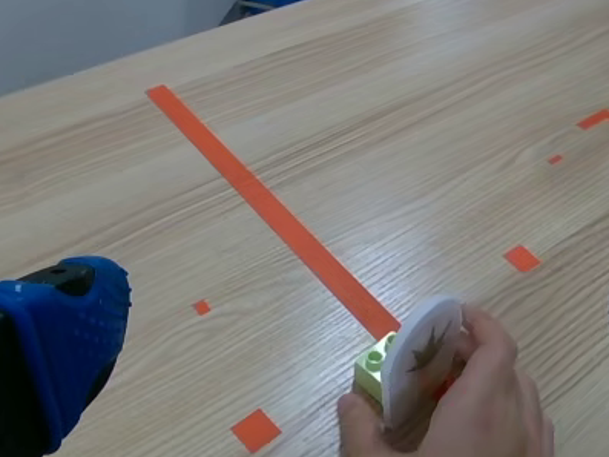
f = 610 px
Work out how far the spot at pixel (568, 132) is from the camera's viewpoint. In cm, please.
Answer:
51.0 cm.
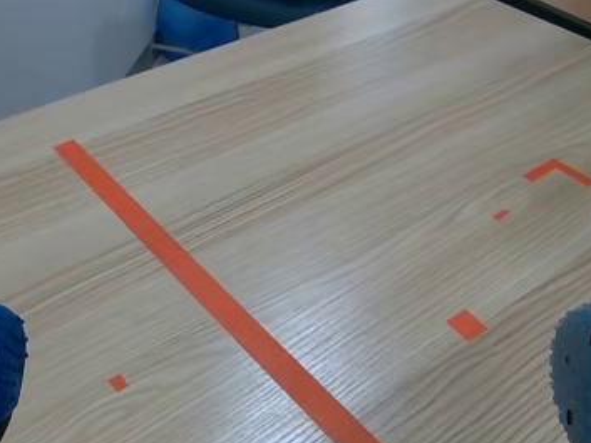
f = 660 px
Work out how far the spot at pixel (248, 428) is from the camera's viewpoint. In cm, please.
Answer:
34.7 cm.
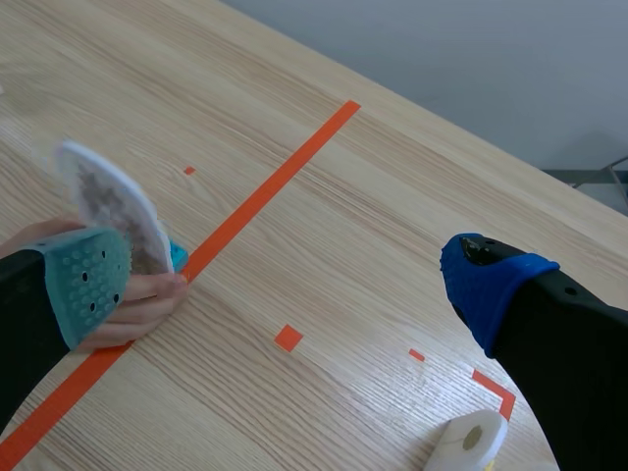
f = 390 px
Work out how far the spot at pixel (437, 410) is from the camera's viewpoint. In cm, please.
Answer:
33.4 cm.
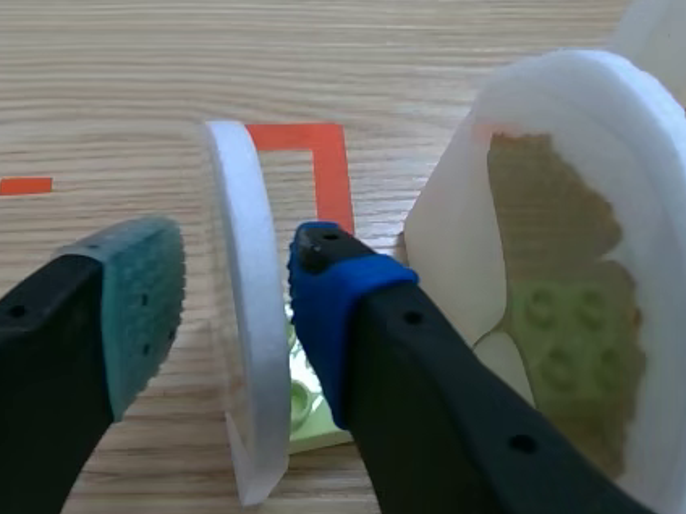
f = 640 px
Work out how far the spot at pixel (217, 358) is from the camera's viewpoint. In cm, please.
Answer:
16.6 cm.
